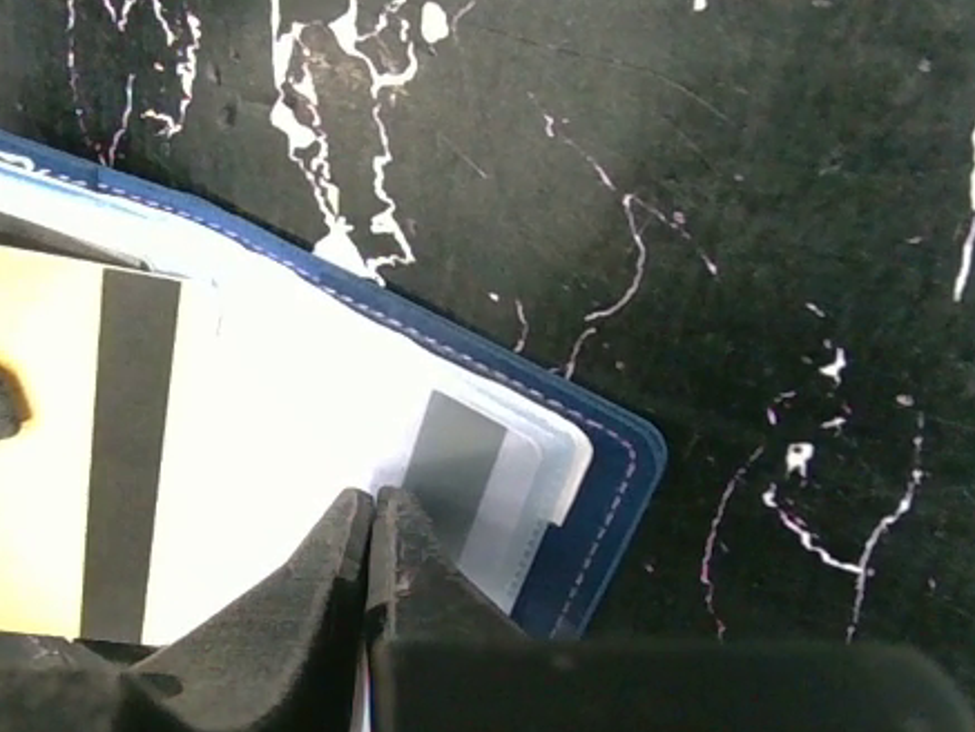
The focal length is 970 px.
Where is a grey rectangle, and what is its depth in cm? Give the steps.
Pixel: (462, 440)
Edges: (408, 462), (485, 491)
Size in the image = sqrt((485 - 408)**2 + (491 - 462)**2) = 82 px
Actual size ~ 1.3 cm
Distance from the camera = focal length * actual size / size in the image = 970 * 1.3 / 82 = 15.4 cm
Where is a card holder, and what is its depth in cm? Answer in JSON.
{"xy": [587, 451], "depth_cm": 13.8}
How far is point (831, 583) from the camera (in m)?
0.128
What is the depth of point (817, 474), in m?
0.123
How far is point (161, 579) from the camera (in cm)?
17.8
